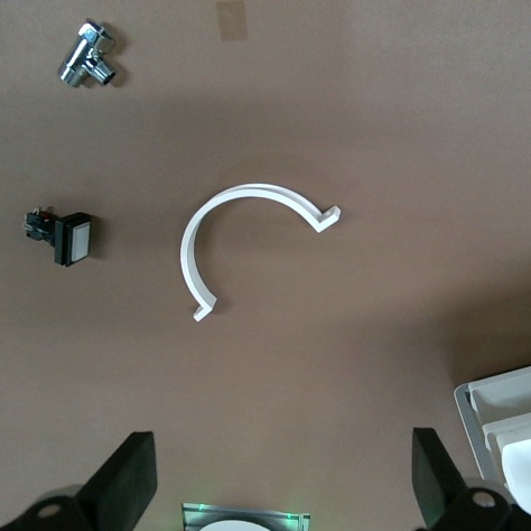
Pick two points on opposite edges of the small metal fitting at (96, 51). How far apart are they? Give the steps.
Actual size: about 5.4 cm
Endpoints: (81, 83), (108, 30)
Size in the image = sqrt((108 - 81)^2 + (83 - 30)^2) = 59 px
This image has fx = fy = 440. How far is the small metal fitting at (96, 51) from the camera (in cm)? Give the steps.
Depth = focal length * actual size / size in the image = 440 * 5.4 / 59 = 40.3 cm
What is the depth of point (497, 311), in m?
0.481
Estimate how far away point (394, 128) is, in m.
0.401
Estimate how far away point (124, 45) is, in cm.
38.0
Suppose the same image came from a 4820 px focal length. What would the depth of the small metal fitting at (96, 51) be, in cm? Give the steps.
Depth = focal length * actual size / size in the image = 4820 * 5.4 / 59 = 441.2 cm
